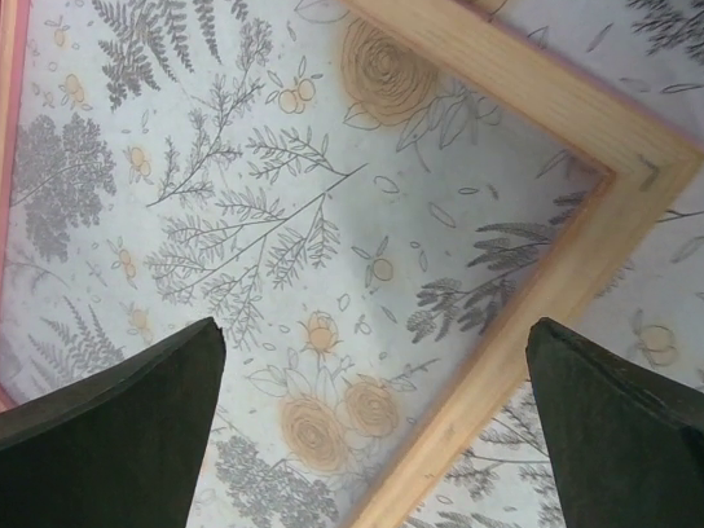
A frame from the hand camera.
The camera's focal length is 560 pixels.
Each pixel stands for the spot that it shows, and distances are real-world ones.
How distant is pixel 649,104 from pixel 311,451? -> 20.7cm.
How far is pixel 311,451 from me, looking through this camera? -> 27.2cm.
I need the actual distance from pixel 48,522 to pixel 177,61, not the on-screen one. -> 22.3cm.
Can you tell if pixel 177,61 is closer to the camera than pixel 545,519? -> No.
